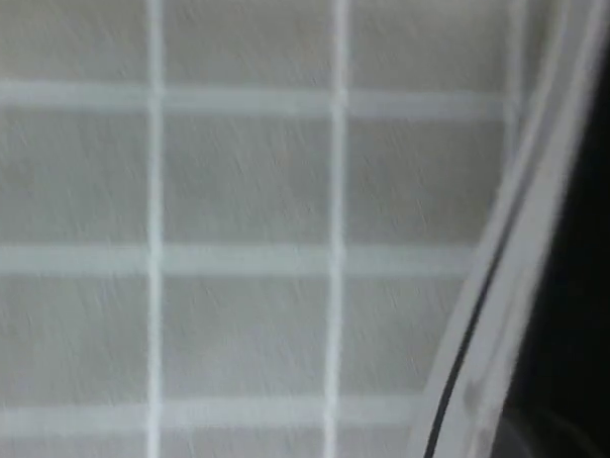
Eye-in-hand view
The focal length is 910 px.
**Estimate how far from the lens the spot at (x=172, y=346) is. Give it in inches.**
9.3 inches

**Guess how far the spot at (x=373, y=311) is from the lens. Give it in inches.**
9.8 inches

**Is the spot at (x=168, y=252) more distant from the camera than 4.6 inches? Write 1 for yes and 0 for no.**
1

**What is the distance between the camera and the spot at (x=46, y=350) in inches?**
8.9 inches

**What is the direct line distance between the spot at (x=388, y=401) and the spot at (x=168, y=252) in inches?**
2.9 inches

**Tell me the distance between the camera and the spot at (x=388, y=401). Give it in inches.**
9.9 inches

**Find the real distance, not the image one, between the spot at (x=492, y=23) and the spot at (x=172, y=346). Give it in inches.**
4.7 inches

